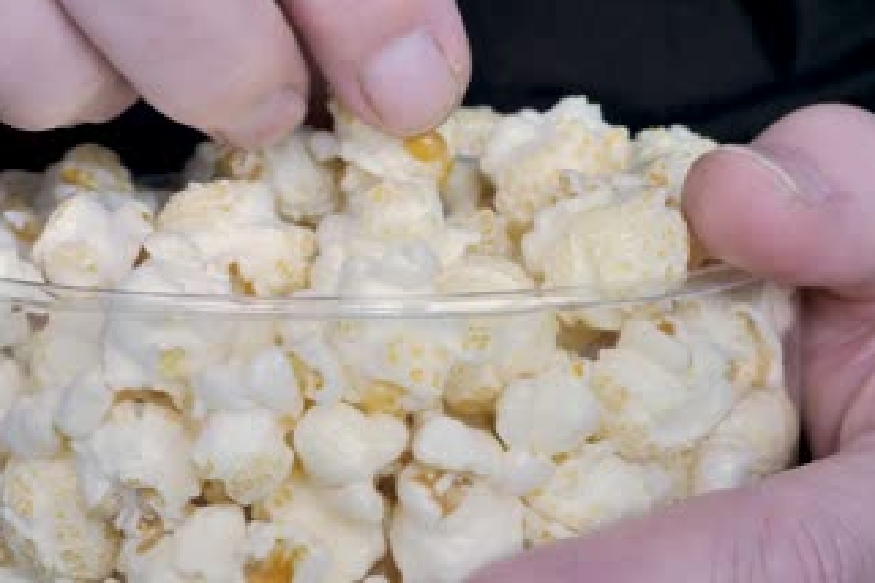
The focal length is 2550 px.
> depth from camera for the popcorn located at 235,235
344 mm.
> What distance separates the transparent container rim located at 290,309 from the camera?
320 mm.
